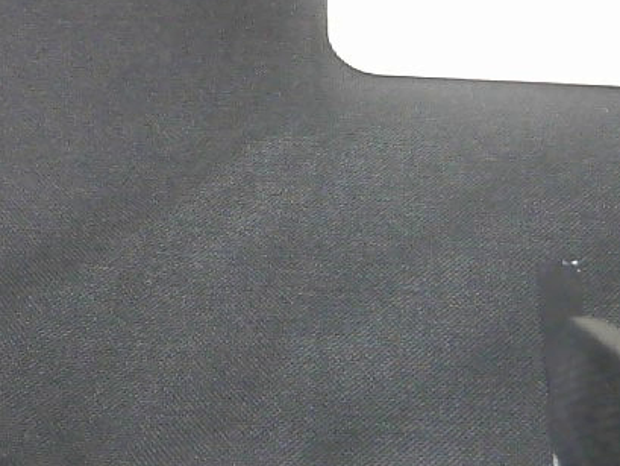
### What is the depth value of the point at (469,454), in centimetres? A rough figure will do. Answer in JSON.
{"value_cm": 34}

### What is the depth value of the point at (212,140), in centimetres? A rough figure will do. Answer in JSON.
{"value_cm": 42}

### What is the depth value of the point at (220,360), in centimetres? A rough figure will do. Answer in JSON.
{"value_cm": 35}

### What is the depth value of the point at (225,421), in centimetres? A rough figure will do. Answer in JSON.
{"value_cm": 34}

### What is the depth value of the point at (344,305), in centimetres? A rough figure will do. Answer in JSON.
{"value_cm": 37}

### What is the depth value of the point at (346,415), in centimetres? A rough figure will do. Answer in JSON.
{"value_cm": 34}

